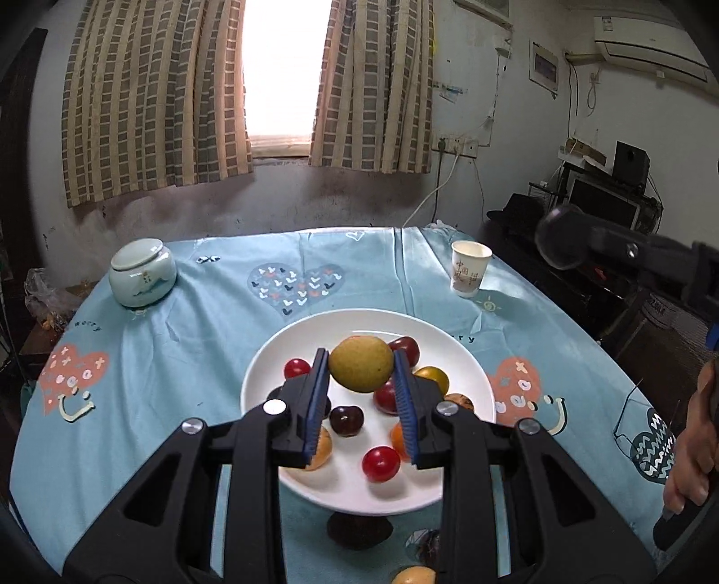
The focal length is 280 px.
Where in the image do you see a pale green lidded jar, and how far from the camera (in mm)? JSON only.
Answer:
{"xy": [142, 279], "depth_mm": 343}

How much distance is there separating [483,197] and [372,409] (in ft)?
4.197

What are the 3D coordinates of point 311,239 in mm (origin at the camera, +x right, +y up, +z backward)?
(-104, 100, -594)

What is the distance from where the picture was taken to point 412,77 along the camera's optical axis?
0.753 metres

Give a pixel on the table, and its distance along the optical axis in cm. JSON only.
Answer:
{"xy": [180, 342], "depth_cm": 31.5}

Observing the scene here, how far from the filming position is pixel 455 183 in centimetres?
116.4

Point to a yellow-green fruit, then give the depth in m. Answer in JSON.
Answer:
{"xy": [361, 364], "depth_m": 0.107}

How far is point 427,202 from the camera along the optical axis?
3.864 ft

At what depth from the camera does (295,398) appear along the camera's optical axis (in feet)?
0.280

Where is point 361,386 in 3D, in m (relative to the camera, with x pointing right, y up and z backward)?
(0.001, -0.041, -0.107)

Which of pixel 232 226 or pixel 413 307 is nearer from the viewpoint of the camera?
pixel 413 307

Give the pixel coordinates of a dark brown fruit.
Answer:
(357, 533)

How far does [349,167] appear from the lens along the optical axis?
916 millimetres

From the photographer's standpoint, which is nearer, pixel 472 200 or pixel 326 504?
pixel 326 504

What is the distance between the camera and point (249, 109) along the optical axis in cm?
80.1

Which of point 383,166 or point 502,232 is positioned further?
point 502,232

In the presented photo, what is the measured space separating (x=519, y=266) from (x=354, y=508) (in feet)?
3.862

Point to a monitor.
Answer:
(602, 205)

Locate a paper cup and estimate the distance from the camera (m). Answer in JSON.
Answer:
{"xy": [470, 274], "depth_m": 0.439}

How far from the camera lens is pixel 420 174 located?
1.111 metres

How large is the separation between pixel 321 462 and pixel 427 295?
326mm

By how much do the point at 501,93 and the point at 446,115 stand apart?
36.9 cm

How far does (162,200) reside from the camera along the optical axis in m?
0.854
